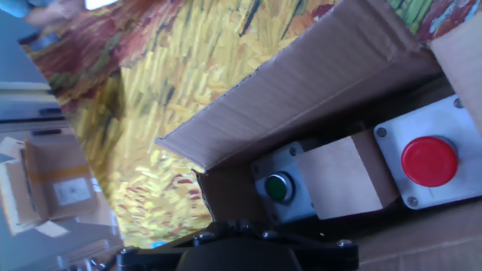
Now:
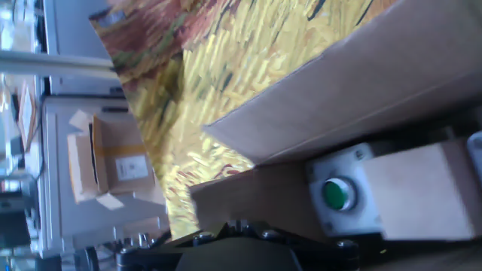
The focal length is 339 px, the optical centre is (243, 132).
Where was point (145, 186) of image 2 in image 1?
[89, 209]
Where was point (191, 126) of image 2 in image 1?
[137, 141]
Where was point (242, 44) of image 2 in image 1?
[181, 59]
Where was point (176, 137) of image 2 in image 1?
[122, 153]
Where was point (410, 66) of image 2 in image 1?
[320, 79]
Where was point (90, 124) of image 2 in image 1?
[22, 150]
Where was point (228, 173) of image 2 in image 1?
[179, 183]
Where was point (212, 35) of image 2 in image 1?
[150, 52]
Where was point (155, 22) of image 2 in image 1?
[90, 43]
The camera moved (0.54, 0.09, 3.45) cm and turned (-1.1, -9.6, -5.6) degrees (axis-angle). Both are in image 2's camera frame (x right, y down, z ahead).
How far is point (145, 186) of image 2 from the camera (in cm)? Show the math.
Match in image 1: (89, 209)
Lens distortion: small
Corrected for the turn = (89, 209) rotated by (1.1, 9.6, 5.6) degrees = (148, 186)
Shift in x = 148 - 145 = 3 px, too small to triangulate
Depth by eye ~ 164.4 cm
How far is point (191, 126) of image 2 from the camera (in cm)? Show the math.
Match in image 1: (137, 141)
Lens distortion: small
Corrected for the turn = (137, 141) rotated by (1.1, 9.6, 5.6) degrees = (197, 127)
Shift in x = 197 - 191 = 6 px, too small to triangulate
Depth by eye ~ 59.5 cm
